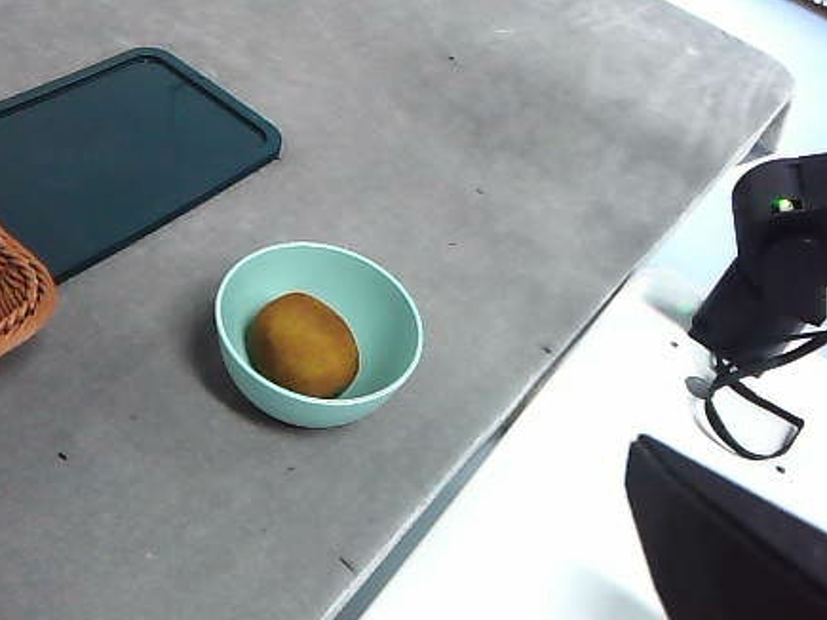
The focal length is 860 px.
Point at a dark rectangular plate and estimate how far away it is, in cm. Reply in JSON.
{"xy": [92, 158], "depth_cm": 62.1}
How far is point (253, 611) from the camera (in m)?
0.418
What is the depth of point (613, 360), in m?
0.594
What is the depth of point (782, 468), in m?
0.556
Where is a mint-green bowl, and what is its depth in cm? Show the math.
Position in the image: (358, 288)
Edge pixels: (219, 334), (421, 334)
Apparent size = 421 - 219 = 202 px
Physical size ≈ 11.9 cm
Depth = focal length × physical size / apparent size = 860 × 11.9 / 202 = 50.7 cm
